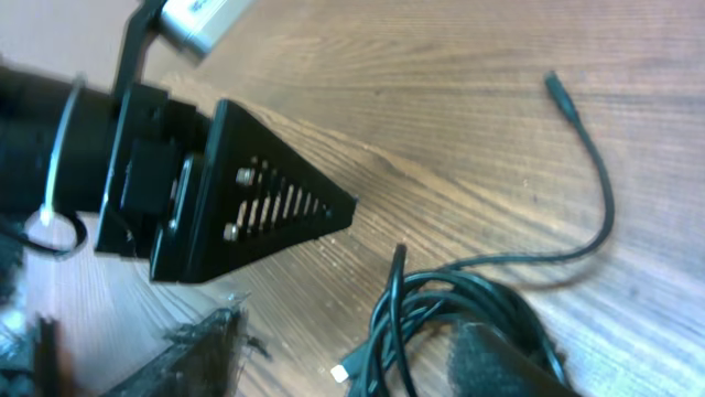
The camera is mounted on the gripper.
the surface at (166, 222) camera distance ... 0.13 metres
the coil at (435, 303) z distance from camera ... 0.18 metres
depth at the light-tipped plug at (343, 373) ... 0.21 metres
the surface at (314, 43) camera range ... 0.47 metres
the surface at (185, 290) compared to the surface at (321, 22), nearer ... the surface at (185, 290)
